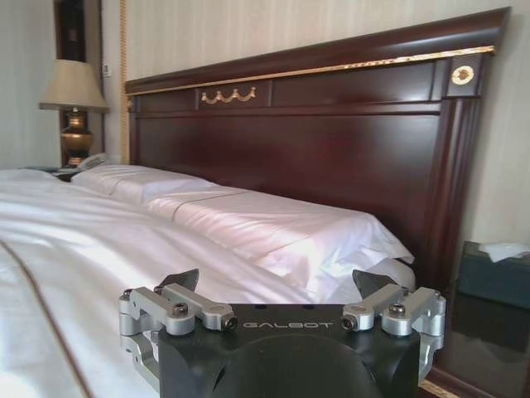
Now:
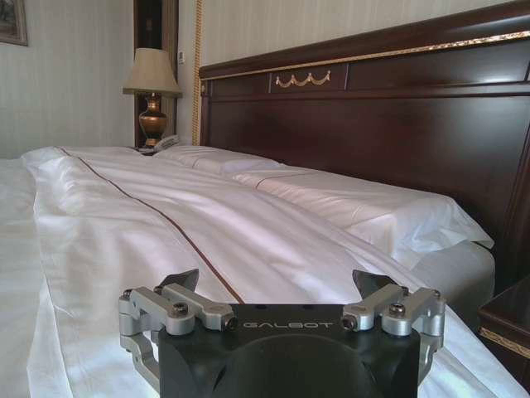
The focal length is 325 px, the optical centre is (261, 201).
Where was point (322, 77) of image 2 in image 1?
[247, 94]
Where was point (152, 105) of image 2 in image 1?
[75, 121]
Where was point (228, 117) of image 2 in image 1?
[157, 134]
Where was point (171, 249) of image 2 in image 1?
[15, 316]
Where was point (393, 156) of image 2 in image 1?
[319, 173]
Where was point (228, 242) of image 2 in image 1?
[98, 297]
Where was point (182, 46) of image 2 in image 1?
[107, 59]
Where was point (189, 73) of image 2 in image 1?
[115, 87]
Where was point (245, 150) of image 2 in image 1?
[176, 168]
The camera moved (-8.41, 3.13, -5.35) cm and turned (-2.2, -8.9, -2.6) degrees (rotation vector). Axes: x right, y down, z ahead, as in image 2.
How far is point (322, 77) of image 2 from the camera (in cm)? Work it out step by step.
Same point in image 1: (247, 94)
Lens distortion: small
Corrected for the turn = (247, 94) rotated by (2.2, 8.9, 2.6) degrees = (303, 80)
Shift in x = 303 - 322 = -19 px
Pixels from centre = 303 - 261 = 42 px
Depth = (focal length * move right - pixels from centre * move ahead) / shift = (325 * (-8.41) - 42 * (-5.35)) / (-19) = (-2733.25 - (-224.7)) / (-19) = -2508.55 / (-19) = 132.0 cm
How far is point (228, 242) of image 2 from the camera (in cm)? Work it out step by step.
Same point in image 1: (98, 297)
Lens distortion: small
Corrected for the turn = (98, 297) rotated by (2.2, 8.9, 2.6) degrees = (155, 272)
Shift in x = 155 - 228 = -73 px
Pixels from centre = 155 - 261 = -106 px
Depth = (focal length * move right - pixels from centre * move ahead) / shift = (325 * (-8.41) - (-106) * (-5.35)) / (-73) = (-2733.25 - 567.1) / (-73) = -3300.35 / (-73) = 45.2 cm
